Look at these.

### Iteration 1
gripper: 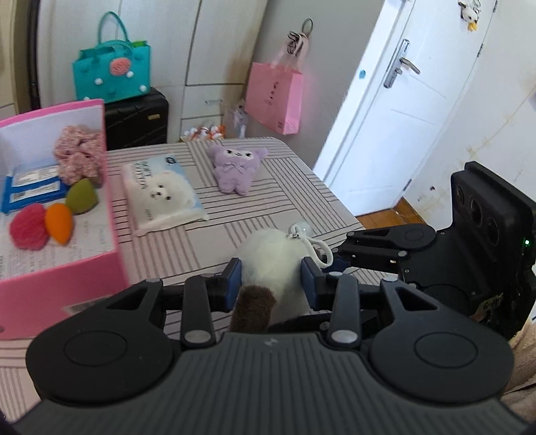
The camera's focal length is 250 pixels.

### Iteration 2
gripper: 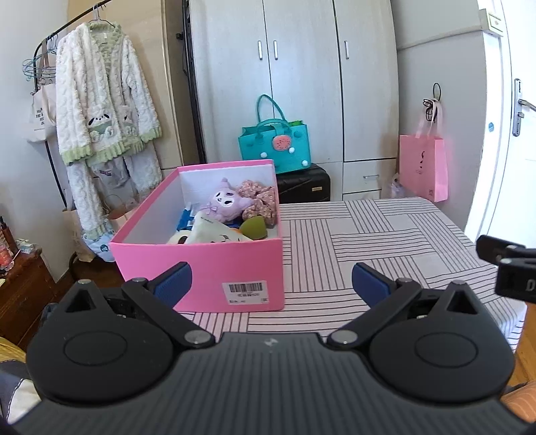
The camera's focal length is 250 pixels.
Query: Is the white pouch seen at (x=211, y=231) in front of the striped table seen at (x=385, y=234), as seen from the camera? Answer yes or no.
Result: Yes
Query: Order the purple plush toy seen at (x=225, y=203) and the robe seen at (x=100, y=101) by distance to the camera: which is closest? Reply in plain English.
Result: Between the purple plush toy seen at (x=225, y=203) and the robe seen at (x=100, y=101), the lens is nearest to the purple plush toy.
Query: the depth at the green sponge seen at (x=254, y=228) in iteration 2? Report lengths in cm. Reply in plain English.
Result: The green sponge seen at (x=254, y=228) in iteration 2 has a depth from the camera of 42.2 cm.
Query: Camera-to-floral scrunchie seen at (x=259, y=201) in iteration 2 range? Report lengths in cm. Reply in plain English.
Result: Relative to the camera, the floral scrunchie seen at (x=259, y=201) in iteration 2 sits at a depth of 44.9 cm.
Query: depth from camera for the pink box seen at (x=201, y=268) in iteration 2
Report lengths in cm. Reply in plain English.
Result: The pink box seen at (x=201, y=268) in iteration 2 is at a depth of 25.5 cm.
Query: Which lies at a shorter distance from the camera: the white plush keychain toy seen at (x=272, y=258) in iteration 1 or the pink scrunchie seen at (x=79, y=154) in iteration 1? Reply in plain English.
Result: Weighing the white plush keychain toy seen at (x=272, y=258) in iteration 1 against the pink scrunchie seen at (x=79, y=154) in iteration 1 for camera distance, the nearer is the white plush keychain toy.
